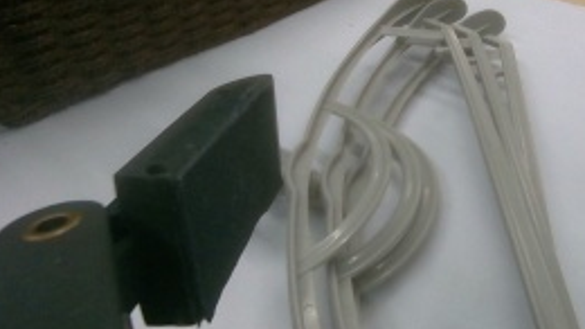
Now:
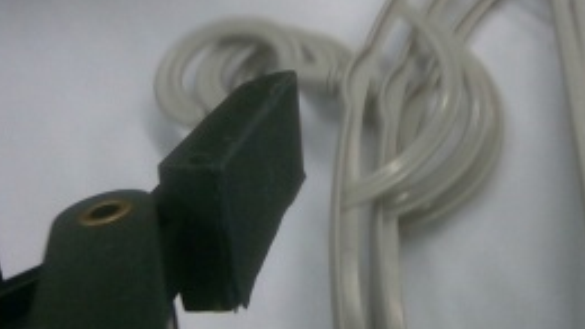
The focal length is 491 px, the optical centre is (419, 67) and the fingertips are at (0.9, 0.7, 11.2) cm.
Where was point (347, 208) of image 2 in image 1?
[303, 274]
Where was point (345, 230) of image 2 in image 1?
[303, 292]
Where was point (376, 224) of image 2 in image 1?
[331, 284]
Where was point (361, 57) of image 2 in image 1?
[300, 151]
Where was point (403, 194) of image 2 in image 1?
[353, 258]
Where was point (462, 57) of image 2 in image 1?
[389, 135]
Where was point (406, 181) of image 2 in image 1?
[354, 243]
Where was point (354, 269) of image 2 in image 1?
[316, 322]
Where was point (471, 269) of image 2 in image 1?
[427, 316]
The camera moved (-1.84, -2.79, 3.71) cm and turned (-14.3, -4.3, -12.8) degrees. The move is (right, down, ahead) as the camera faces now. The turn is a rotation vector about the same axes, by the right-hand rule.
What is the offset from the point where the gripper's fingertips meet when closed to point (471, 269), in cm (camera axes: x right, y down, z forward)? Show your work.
Same point in image 1: (427, 316)
Lens distortion: small
Without the rotation = (427, 316) rotated by (14.3, 4.3, 12.8) degrees = (424, 178)
Parallax in y = 178 - 269 = -91 px
Pixels from centre = 178 - 67 = 111 px
Depth = (focal length * move down - pixels from centre * move ahead) / parallax = (491 * (-2.79) - 111 * 3.71) / (-91) = (-1369.89 - 411.81) / (-91) = -1781.7 / (-91) = 19.6 cm
Right of the camera = (x - centre x) * depth / focal length = (471 - 419) * 19.6 / 491 = 2.1 cm
Down from the camera = (y - centre y) * depth / focal length = (269 - 67) * 19.6 / 491 = 8.1 cm
From the fingertips = (right, down, depth) - fingertips = (2.1, 8.1, 19.6) - (0.9, 0.7, 11.2) = (1.2, 7.4, 8.4) cm
Is that point where the fingertips would close? no
